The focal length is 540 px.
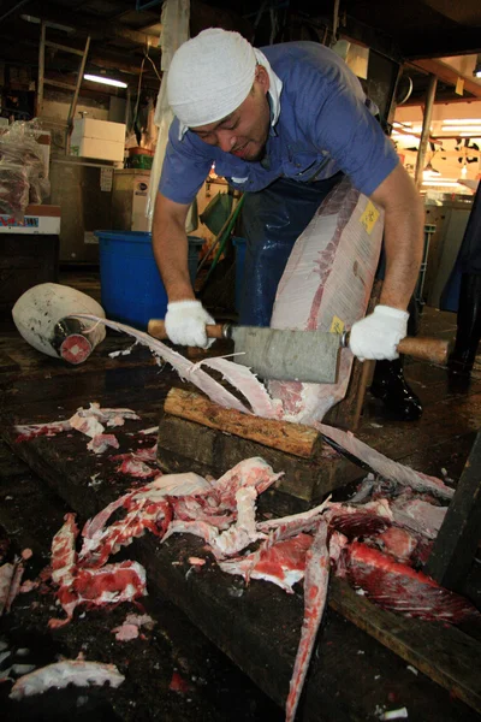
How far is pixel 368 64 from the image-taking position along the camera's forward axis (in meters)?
5.09

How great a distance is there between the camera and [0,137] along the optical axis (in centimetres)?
456

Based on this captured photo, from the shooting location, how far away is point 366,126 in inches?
73.3

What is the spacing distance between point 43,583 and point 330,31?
4.71 metres

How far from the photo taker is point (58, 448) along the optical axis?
224 centimetres

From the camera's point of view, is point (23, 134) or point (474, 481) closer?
point (474, 481)

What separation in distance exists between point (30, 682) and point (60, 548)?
0.50 meters

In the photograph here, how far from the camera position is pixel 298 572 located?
1502mm

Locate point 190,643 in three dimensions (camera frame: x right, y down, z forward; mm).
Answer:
(-133, 751, 1435)

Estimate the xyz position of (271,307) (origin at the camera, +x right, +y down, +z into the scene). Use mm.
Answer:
(163, -285, 2871)

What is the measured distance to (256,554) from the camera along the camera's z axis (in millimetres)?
1546

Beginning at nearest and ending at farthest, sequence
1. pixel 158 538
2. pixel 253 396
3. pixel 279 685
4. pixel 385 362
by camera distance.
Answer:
1. pixel 279 685
2. pixel 158 538
3. pixel 253 396
4. pixel 385 362

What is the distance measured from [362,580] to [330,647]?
25 cm

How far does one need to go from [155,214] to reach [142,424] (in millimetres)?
1024

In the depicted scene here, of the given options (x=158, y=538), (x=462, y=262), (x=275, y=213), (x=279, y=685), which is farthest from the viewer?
(x=462, y=262)

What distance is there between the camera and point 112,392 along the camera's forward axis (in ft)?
10.4

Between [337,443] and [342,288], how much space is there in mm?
632

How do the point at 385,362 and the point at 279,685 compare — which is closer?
the point at 279,685

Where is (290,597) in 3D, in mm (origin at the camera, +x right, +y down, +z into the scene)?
(132, 625, 1426)

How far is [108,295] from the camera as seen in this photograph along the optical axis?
188 inches

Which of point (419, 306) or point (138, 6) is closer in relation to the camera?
point (419, 306)

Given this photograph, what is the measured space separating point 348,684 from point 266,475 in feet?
2.39

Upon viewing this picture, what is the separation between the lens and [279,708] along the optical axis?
50.0 inches
